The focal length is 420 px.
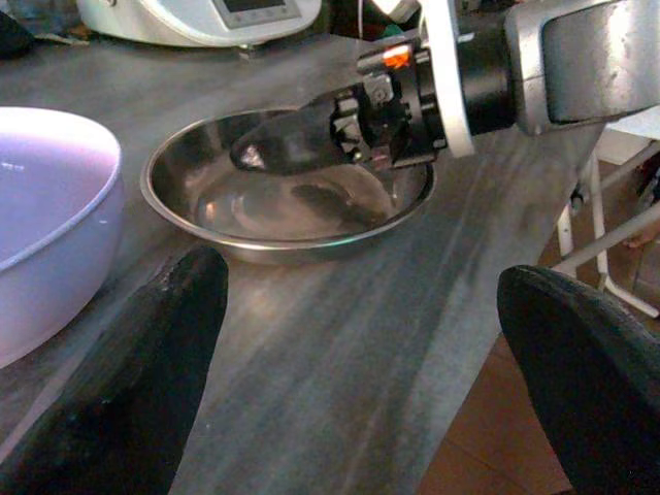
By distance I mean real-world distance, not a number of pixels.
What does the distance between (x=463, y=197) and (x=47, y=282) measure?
0.744ft

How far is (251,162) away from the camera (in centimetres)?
21.3

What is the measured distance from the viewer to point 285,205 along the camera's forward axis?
24.6 centimetres

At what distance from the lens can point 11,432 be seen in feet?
0.470

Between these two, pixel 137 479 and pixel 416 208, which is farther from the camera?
pixel 416 208

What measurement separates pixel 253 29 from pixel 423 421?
0.486 metres

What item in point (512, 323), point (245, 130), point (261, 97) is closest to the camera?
point (512, 323)

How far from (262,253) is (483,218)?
14.4 centimetres

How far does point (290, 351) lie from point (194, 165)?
5.38 inches

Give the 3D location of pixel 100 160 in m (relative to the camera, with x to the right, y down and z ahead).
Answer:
(-0.104, -0.039, 0.185)

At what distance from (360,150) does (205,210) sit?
0.323 feet

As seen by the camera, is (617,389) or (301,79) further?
(301,79)

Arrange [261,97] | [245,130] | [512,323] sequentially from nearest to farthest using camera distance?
[512,323] → [245,130] → [261,97]

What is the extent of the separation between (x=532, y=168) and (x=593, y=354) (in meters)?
0.268

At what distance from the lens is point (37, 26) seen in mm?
509

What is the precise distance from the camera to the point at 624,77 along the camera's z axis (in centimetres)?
13.3

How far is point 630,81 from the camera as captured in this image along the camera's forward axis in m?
0.133

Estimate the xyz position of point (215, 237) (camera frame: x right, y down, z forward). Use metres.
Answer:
(-0.051, -0.004, 0.180)

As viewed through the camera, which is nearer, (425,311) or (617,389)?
(617,389)

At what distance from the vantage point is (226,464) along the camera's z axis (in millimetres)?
140

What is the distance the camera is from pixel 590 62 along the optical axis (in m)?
0.135

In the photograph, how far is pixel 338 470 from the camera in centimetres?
14.1

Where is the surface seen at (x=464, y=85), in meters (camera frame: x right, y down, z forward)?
(0.049, -0.062, 0.157)
